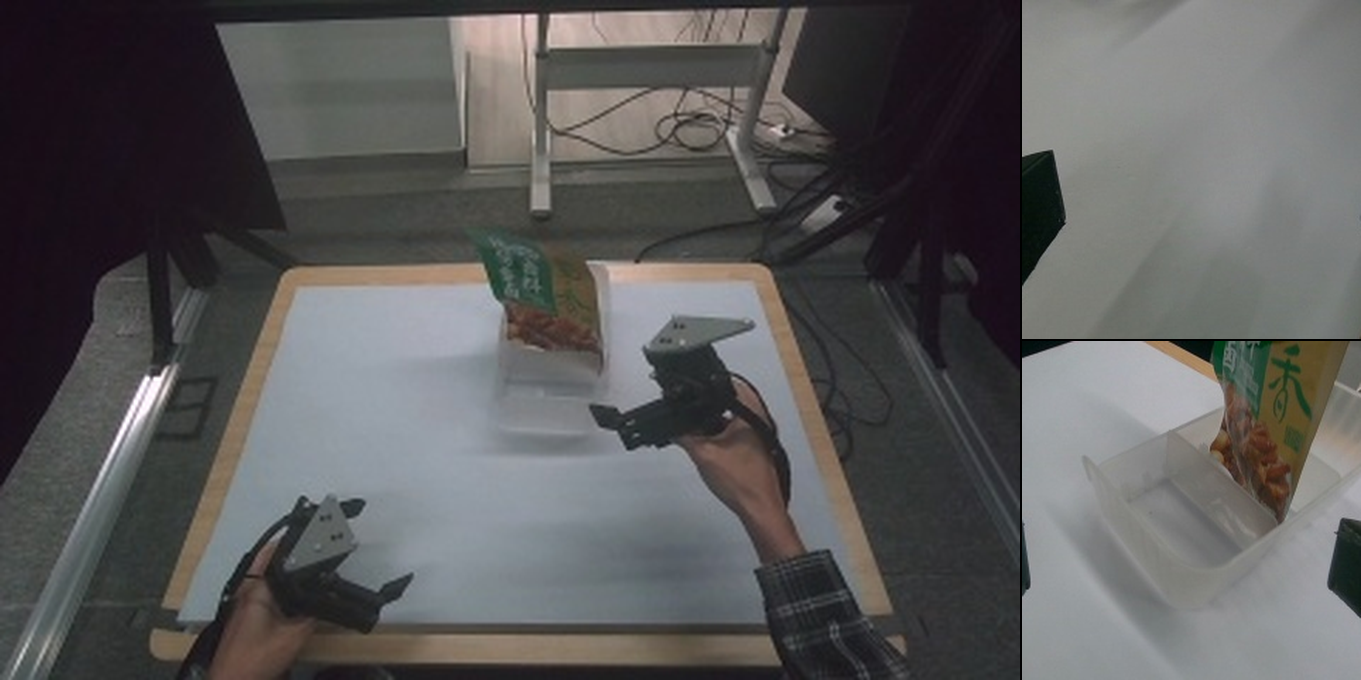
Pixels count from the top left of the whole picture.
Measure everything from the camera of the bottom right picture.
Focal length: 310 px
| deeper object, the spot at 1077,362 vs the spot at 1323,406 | spot at 1077,362 |
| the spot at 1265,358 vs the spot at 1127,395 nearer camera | spot at 1265,358 |
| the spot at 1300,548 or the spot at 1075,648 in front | spot at 1075,648 |
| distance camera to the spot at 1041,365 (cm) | 43 |
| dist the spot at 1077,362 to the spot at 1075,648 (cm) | 41 |
